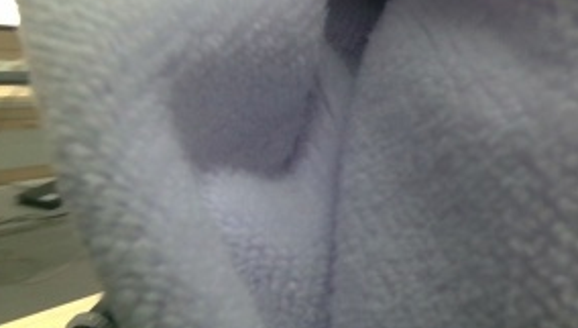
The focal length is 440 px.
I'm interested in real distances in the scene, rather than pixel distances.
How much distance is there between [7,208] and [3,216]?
0.081 metres

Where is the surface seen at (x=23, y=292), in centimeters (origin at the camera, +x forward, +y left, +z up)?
(152.6, 86.2, -42.1)

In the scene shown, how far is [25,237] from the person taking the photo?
6.123ft

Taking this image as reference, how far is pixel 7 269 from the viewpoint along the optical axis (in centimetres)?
164.6

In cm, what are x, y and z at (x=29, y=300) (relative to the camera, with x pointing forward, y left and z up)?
(149.0, 82.4, -43.8)

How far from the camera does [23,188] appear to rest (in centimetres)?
229.1

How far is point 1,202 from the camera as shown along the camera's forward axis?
214.1 cm

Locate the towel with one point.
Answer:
(475, 210)

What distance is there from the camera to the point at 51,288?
1558mm

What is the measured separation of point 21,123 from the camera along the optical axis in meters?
1.814

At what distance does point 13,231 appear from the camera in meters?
1.907

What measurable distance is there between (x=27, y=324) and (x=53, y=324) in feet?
0.080

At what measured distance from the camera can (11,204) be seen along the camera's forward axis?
2134mm
